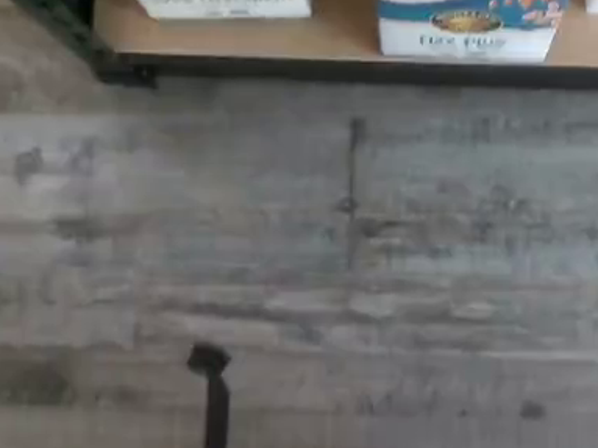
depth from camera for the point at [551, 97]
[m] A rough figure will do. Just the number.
0.78
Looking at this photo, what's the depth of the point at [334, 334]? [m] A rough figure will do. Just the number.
0.78
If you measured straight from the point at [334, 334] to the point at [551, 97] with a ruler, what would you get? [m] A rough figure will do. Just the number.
0.27
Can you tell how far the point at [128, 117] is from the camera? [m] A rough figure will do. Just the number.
0.83
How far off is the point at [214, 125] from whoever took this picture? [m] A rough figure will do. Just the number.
0.82
